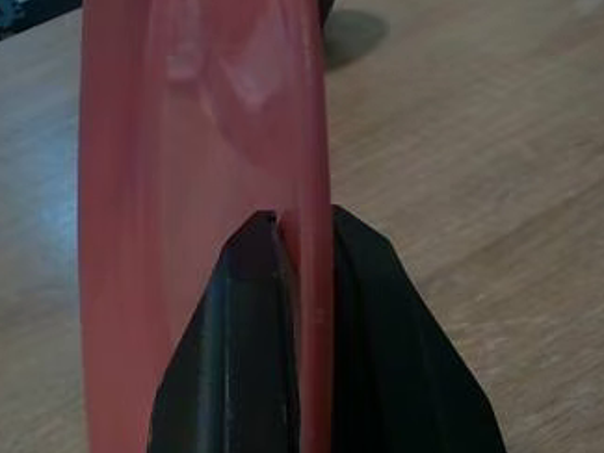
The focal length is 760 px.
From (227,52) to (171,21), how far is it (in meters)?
0.029

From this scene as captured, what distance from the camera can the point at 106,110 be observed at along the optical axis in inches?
7.90

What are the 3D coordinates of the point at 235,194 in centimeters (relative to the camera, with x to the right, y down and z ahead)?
(-1.3, -0.6, 14.0)

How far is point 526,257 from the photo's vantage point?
25.2 centimetres

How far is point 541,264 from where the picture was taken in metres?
0.248

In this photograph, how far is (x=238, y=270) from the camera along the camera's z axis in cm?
8.4

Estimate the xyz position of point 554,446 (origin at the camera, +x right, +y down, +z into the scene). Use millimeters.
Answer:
(59, 52, 197)

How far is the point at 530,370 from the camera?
0.217 meters

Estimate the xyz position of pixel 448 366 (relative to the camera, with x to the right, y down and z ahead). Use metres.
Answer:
(0.013, 0.013, 0.075)

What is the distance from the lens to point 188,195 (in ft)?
0.526

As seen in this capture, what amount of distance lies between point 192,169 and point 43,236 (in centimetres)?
20.6

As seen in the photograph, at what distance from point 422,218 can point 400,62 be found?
134 mm

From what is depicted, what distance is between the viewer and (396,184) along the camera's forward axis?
30.2 cm

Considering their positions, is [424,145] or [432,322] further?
[424,145]

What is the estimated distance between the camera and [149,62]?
0.174 metres

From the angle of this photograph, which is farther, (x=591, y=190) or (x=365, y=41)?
(x=365, y=41)

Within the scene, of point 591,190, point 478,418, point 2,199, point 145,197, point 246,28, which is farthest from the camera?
point 2,199

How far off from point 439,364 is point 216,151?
0.083m

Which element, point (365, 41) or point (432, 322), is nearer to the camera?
point (432, 322)

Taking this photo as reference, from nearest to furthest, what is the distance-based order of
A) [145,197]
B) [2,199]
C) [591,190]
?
[145,197], [591,190], [2,199]

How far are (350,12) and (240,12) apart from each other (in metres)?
0.344

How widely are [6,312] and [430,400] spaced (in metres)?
0.262

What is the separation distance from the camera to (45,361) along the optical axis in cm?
26.8
